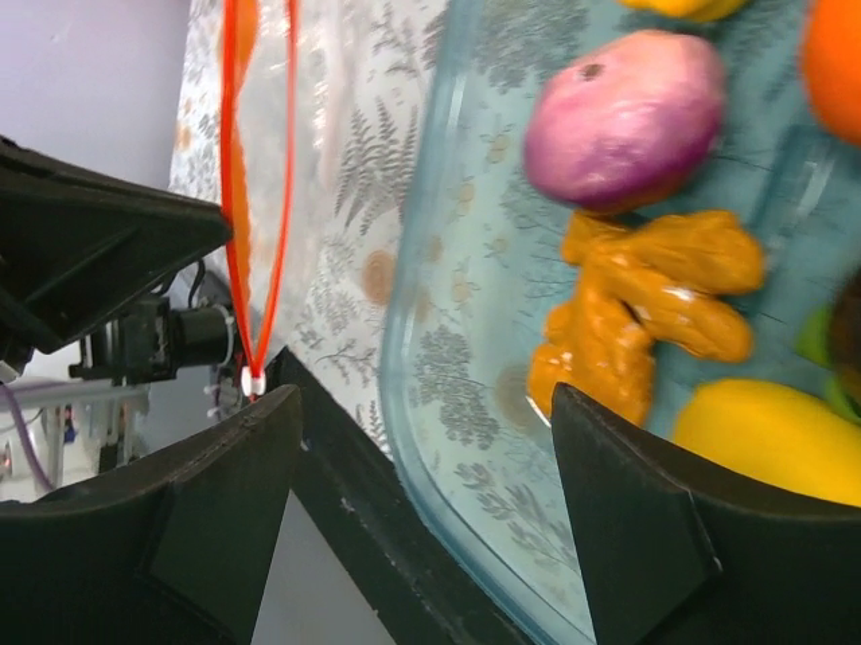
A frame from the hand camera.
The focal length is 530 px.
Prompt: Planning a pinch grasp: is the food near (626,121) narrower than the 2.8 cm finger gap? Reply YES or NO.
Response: NO

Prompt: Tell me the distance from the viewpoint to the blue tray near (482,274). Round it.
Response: 31 cm

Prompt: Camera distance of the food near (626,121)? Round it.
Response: 18 cm

